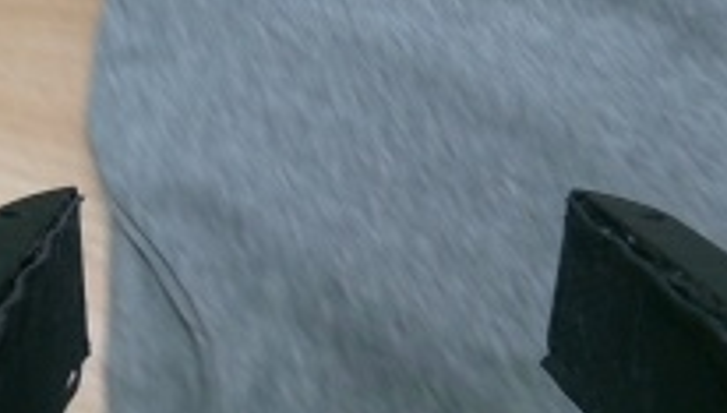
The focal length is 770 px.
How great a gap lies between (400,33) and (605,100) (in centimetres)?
5.1

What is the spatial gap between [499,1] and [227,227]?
96 mm

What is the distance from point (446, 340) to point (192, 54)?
93 millimetres

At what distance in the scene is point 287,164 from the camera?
173mm

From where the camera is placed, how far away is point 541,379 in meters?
0.152

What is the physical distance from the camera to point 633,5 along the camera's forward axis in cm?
20.3

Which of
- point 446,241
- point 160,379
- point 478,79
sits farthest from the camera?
point 478,79

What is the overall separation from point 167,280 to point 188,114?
1.72 inches

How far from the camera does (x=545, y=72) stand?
0.193 metres

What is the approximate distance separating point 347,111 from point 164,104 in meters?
0.044

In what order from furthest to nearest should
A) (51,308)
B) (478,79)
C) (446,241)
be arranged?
(478,79) > (446,241) > (51,308)

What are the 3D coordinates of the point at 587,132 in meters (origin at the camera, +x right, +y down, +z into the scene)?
(0.050, -0.017, 0.184)

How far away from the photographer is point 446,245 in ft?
0.543

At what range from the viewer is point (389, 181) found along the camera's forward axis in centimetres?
17.3

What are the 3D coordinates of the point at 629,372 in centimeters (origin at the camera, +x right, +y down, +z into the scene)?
(2.9, 1.8, 9.0)

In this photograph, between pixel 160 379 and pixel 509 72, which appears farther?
pixel 509 72

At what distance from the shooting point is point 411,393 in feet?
0.485

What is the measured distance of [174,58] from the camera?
186 mm

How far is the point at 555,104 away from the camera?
18.8cm

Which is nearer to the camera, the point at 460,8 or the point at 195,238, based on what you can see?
the point at 195,238

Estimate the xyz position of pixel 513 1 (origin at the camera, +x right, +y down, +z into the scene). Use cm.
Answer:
(3.8, -5.3, 20.6)

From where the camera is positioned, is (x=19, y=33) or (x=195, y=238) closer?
(x=195, y=238)

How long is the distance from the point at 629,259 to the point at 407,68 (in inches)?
4.32
